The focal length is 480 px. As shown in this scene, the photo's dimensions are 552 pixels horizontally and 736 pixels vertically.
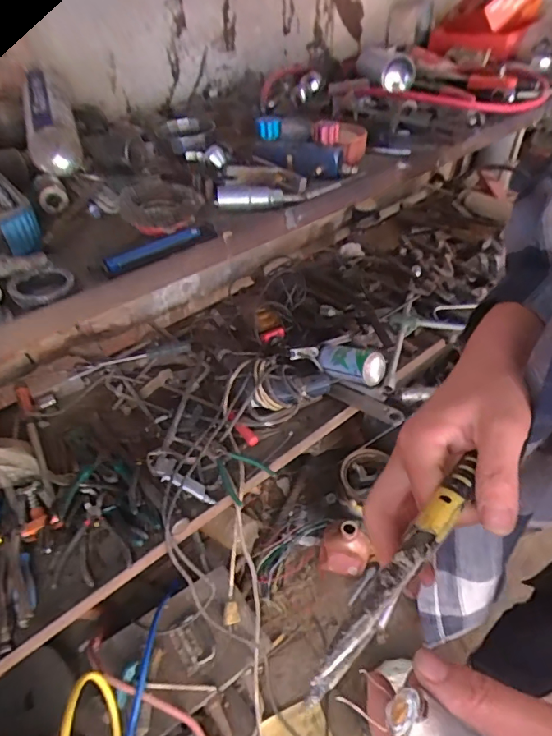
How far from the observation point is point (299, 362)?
0.940 meters

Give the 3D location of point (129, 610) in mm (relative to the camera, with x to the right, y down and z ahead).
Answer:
(-319, 528, 1036)

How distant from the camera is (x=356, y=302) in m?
1.087

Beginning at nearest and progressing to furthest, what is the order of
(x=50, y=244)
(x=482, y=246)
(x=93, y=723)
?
(x=50, y=244)
(x=93, y=723)
(x=482, y=246)

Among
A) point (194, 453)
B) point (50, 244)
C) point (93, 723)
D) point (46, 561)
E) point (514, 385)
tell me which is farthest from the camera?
point (93, 723)

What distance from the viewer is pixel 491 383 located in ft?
0.919

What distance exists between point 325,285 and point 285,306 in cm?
13.0

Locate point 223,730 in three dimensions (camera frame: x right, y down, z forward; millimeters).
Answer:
(-102, 701, 922)

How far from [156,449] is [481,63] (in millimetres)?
1087

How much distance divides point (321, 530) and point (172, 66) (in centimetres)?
103.1

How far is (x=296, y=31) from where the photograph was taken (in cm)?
129.8

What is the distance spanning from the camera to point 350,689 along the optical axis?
104.2cm

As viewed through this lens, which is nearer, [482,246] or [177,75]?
[177,75]

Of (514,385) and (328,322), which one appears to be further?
(328,322)

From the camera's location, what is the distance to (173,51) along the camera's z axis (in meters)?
0.703

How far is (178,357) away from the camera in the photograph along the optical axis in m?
0.987

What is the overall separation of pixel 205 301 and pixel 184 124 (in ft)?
1.774

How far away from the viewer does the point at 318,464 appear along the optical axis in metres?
1.320

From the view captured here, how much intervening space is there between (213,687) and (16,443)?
57.9 centimetres

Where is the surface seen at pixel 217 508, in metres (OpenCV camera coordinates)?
(-0.096, 0.230, 0.782)

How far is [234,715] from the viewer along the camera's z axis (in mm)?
957

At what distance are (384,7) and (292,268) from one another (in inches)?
27.54

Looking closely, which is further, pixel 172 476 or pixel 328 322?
pixel 328 322
